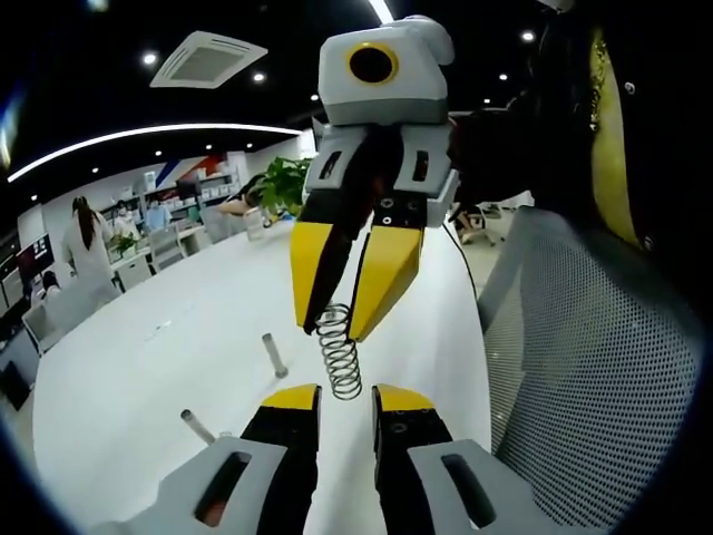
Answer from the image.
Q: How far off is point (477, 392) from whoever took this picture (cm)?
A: 18.9 cm
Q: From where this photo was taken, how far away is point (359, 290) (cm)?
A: 9.0 cm
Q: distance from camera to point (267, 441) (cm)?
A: 6.0 cm
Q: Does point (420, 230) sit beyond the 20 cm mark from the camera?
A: No
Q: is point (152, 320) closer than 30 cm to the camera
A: No
